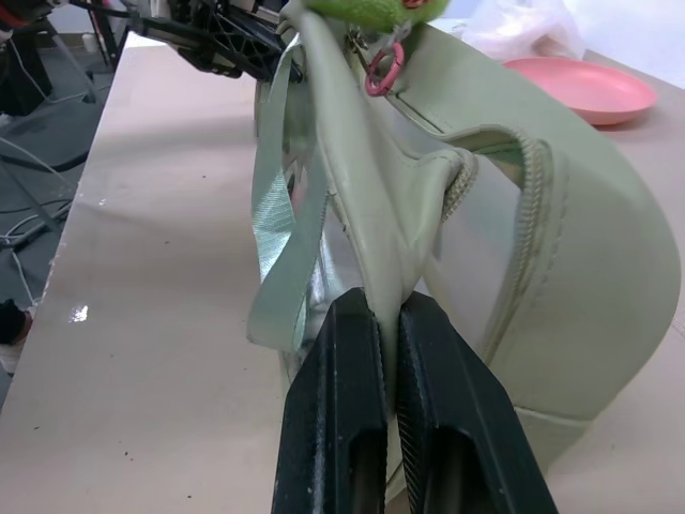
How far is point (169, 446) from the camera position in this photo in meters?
0.200

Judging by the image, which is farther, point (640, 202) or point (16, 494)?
point (16, 494)

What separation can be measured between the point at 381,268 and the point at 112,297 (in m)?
0.248

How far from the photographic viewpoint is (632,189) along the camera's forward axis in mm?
87

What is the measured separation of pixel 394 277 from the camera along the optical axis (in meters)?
0.080

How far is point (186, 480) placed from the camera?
18.9 cm

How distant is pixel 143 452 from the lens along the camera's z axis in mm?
198

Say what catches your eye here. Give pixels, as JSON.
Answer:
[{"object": "pale green webbing strap", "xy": [280, 235]}, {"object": "green plush keychain", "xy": [368, 10]}]

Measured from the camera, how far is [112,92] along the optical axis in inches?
20.83

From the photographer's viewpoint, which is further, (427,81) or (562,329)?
(427,81)

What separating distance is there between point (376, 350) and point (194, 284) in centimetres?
23.6

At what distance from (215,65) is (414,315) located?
0.270m

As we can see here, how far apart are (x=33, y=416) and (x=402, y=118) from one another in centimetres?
22.7

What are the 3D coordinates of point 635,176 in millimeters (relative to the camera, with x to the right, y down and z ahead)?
(64, -17, 91)

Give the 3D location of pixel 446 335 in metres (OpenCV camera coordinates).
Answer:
(0.019, 0.014, 0.073)

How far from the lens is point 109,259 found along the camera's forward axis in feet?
0.978

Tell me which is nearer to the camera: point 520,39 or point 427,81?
point 427,81

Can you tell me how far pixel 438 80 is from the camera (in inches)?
5.32
